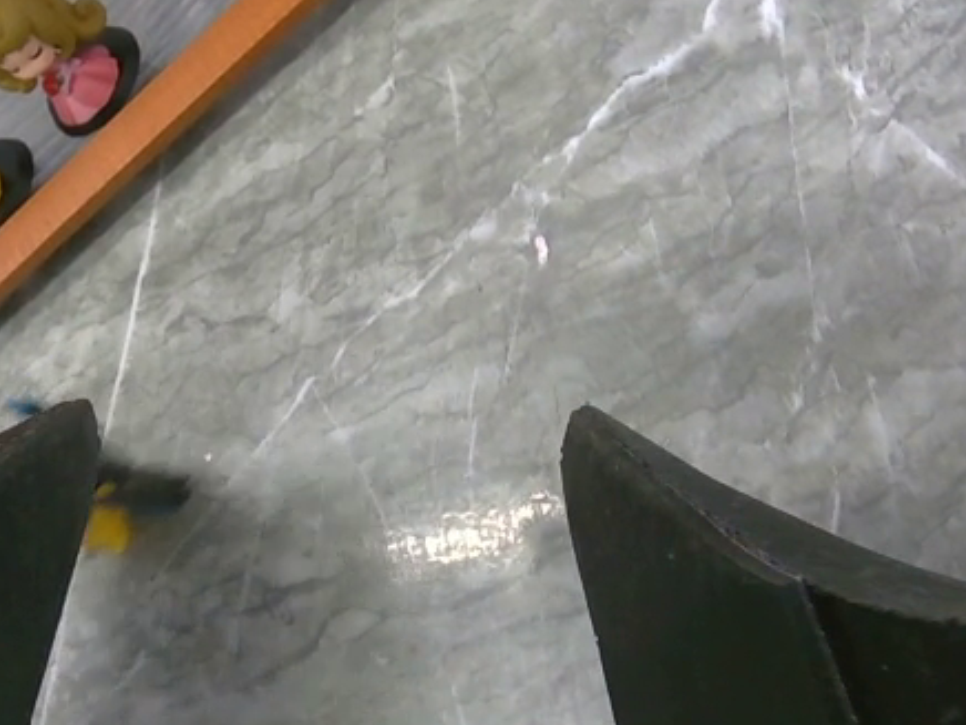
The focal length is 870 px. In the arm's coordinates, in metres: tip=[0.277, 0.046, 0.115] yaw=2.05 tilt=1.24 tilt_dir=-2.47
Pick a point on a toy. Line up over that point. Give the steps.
Toy: pixel (34, 36)
Spot straight below the gripper: (535, 494)
Offset right in the picture: about -0.144 m
Offset up in the picture: about 0.156 m
Picture right, in the arm's axes = (cos(yaw), sin(yaw)) = (cos(2.05), sin(2.05)) = (-0.461, 0.887)
Picture up, in the arm's axes = (-sin(yaw), cos(yaw)) = (-0.887, -0.461)
Move = offset right * picture right + offset up * picture up = -0.144 * (-0.461, 0.887) + 0.156 * (-0.887, -0.461) = (-0.072, -0.200) m
New position = tip + move = (0.277, 0.046) + (-0.072, -0.200) = (0.205, -0.154) m
Distance to move = sqrt((-0.072)^2 + (-0.200)^2) = 0.213 m
Lined up before moving (within 0.02 m)? 0.213 >= 0.02, so no
